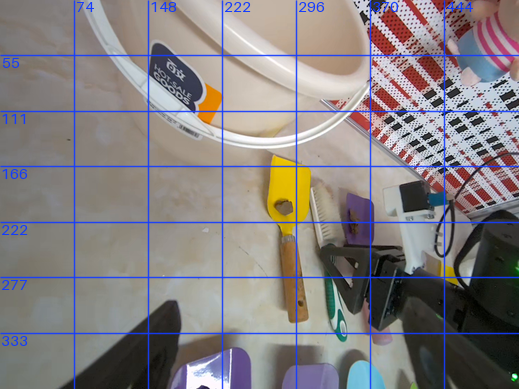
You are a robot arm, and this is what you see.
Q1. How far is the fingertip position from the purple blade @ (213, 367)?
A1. around 6.2 inches

